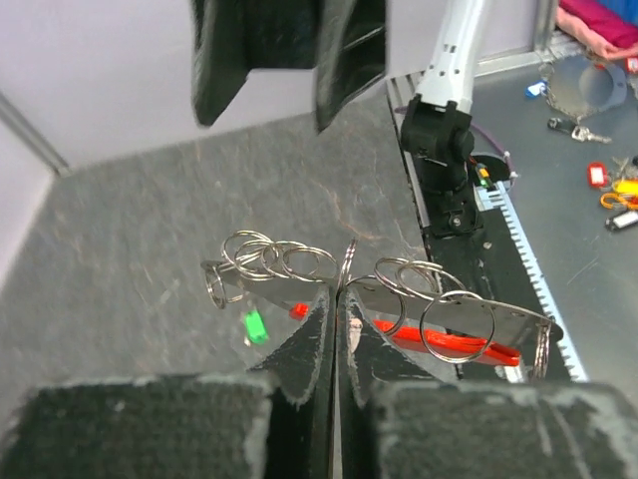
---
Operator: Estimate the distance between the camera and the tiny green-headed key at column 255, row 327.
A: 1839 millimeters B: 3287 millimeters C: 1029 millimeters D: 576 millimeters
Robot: D
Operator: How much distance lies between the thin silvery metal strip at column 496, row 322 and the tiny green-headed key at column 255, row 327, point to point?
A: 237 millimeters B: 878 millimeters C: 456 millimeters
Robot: C
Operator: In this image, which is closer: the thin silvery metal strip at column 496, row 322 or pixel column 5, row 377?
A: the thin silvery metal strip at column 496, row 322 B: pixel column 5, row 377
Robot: A
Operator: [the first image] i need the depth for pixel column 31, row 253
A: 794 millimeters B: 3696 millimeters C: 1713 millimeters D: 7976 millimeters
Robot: A
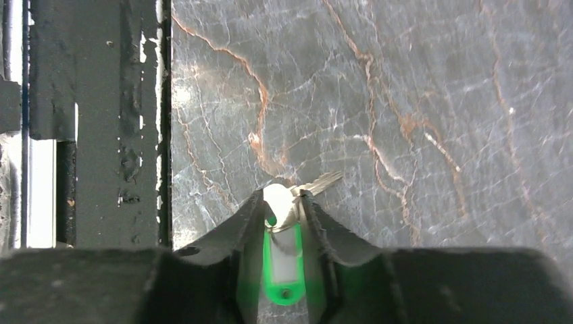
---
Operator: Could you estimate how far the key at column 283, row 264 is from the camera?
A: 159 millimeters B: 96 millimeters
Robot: A
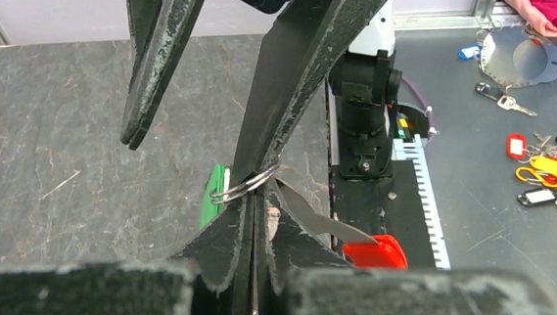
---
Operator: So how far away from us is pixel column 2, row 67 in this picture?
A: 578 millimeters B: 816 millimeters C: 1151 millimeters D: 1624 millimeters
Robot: B
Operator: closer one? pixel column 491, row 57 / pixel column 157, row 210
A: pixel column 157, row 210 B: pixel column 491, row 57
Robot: A
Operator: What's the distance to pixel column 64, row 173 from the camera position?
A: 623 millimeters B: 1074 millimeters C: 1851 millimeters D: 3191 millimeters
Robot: A
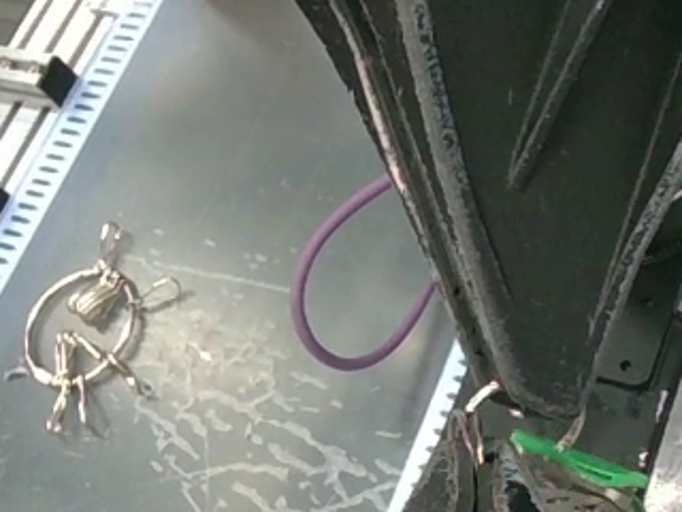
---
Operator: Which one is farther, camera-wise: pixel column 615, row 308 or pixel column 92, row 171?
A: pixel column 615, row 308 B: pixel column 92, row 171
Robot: B
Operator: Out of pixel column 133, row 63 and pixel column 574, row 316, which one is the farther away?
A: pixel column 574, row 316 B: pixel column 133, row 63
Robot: B
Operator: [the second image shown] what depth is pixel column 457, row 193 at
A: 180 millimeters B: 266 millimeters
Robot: A
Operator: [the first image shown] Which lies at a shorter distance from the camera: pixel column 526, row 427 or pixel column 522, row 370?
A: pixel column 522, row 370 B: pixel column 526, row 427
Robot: B
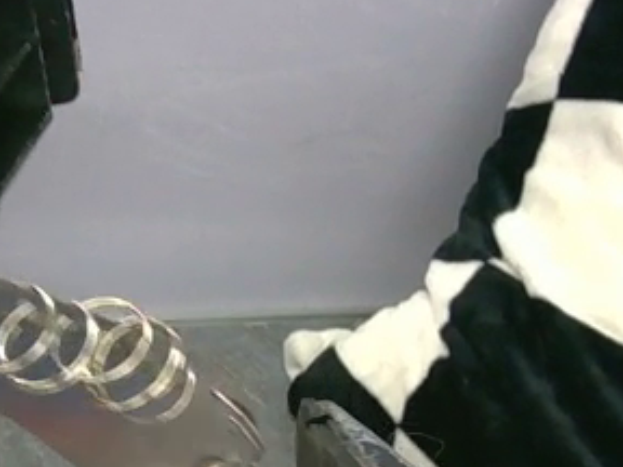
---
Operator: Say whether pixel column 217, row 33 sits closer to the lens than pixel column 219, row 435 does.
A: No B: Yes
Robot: A
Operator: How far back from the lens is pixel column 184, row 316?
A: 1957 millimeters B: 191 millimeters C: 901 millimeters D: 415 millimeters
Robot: C
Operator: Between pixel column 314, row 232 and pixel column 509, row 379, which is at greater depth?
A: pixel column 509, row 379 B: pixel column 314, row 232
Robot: B
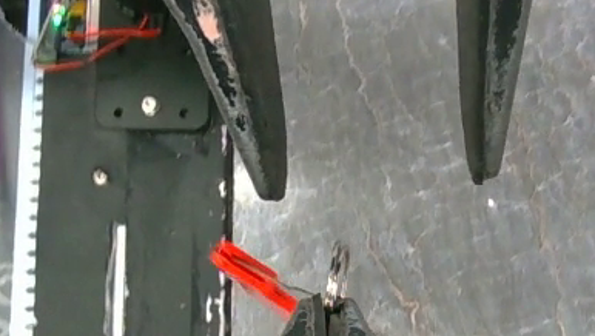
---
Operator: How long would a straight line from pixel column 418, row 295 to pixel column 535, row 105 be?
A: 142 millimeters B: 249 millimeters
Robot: A
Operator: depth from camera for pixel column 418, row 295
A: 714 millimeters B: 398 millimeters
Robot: B
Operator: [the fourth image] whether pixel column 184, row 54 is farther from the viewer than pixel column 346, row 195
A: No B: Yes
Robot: B
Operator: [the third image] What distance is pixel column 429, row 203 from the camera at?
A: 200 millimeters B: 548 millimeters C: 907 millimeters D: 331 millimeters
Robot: B
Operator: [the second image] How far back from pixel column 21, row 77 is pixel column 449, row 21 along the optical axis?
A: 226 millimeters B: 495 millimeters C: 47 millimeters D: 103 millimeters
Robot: C
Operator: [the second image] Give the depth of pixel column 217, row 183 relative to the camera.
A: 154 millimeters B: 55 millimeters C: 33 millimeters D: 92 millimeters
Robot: A
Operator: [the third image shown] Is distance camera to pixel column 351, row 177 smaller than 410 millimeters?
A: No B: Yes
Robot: A
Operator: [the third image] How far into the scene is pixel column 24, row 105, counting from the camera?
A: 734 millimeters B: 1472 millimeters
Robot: A
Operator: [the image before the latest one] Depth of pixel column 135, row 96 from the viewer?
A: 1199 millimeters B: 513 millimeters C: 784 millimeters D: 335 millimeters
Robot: C
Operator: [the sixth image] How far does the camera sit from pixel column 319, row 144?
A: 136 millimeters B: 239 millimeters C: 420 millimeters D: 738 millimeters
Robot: C
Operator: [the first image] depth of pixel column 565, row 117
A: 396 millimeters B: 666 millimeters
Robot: B
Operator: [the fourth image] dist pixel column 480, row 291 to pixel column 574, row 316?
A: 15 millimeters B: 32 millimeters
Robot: A
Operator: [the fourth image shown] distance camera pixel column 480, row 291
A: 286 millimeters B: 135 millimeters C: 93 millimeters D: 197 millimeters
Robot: B
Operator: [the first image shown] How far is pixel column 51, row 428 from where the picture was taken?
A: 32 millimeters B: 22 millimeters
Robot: A
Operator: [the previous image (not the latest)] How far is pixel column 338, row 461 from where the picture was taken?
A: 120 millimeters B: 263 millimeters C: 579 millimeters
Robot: A
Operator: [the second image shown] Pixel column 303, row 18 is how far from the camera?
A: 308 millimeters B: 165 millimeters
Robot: B
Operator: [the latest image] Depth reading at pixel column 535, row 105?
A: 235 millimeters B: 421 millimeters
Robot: B
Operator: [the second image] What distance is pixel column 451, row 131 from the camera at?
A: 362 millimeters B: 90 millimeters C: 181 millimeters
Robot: C
